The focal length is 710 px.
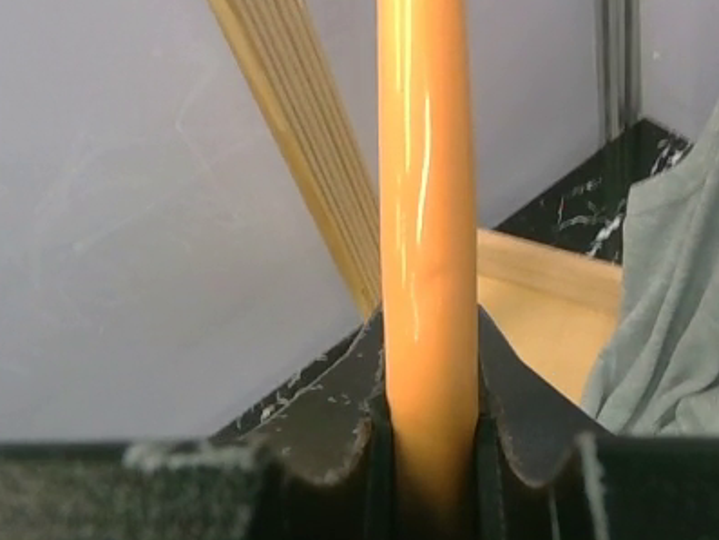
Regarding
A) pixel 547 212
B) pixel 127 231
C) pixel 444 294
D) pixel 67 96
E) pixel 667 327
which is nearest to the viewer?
pixel 444 294

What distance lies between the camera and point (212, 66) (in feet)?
1.52

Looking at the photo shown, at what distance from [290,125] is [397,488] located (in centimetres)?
31.7

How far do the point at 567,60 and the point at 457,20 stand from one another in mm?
611

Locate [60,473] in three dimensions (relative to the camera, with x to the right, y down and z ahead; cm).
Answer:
(-1.4, 0.9, 3.5)

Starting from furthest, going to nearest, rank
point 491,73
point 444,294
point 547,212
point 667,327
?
point 547,212, point 491,73, point 667,327, point 444,294

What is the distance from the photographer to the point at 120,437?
1.966 feet

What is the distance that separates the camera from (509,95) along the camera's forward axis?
0.63 metres

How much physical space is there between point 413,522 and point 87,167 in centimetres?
42.4

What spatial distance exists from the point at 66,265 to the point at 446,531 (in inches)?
17.86

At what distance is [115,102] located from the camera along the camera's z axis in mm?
445

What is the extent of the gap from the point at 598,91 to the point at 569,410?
0.68m

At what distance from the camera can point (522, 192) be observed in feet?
2.29

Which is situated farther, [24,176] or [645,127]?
[645,127]

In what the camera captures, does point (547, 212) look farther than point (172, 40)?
Yes

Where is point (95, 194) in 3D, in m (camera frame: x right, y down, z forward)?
(-0.168, -0.049, 0.474)

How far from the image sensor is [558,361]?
56.1 centimetres

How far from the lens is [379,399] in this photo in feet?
0.30

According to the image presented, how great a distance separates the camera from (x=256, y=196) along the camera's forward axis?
0.54 m

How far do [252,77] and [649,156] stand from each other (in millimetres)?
472

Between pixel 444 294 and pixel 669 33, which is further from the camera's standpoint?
pixel 669 33

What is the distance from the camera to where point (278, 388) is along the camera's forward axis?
653 mm

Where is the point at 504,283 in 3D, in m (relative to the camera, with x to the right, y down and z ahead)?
(0.130, 0.012, 0.628)
